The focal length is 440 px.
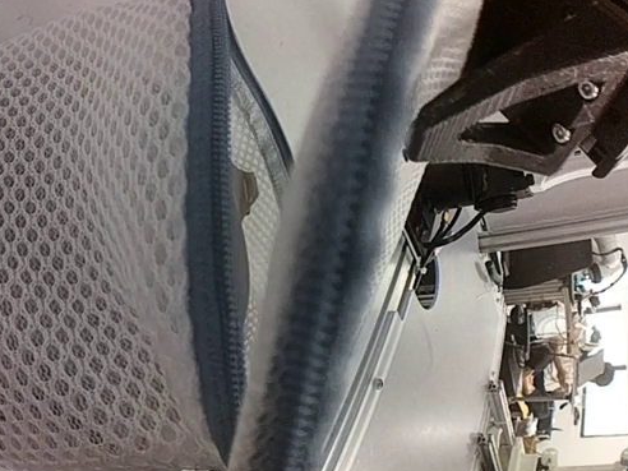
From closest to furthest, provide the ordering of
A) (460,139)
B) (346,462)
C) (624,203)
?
(460,139)
(346,462)
(624,203)

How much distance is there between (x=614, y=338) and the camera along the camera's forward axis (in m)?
3.87

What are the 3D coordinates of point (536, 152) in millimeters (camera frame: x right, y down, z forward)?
(82, -29, 144)

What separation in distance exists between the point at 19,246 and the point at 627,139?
20.9 centimetres

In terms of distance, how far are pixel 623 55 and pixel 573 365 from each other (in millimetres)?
2955

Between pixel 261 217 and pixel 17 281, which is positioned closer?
pixel 17 281

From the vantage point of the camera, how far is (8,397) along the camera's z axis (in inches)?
3.82

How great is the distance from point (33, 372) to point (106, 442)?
0.03m

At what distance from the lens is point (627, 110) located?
130 mm

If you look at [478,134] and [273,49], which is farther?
[273,49]

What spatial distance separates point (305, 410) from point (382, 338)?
1.251 feet

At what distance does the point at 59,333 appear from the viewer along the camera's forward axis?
100 millimetres

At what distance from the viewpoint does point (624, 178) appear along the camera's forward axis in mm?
649

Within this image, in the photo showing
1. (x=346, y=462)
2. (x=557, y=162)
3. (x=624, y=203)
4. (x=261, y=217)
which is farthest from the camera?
(x=624, y=203)

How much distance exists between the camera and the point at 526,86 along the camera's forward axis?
11.1cm

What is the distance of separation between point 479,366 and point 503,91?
75.1 centimetres

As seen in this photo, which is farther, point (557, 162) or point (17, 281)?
point (557, 162)

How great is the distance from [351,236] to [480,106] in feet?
0.25

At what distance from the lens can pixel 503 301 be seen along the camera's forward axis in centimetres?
97.7

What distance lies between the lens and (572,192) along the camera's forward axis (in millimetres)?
708

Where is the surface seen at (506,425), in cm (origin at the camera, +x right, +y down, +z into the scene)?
(41.1, 39.9, 80.4)

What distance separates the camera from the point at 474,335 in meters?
0.73

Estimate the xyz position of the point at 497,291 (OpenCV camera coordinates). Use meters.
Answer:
(0.413, 0.128, 0.921)
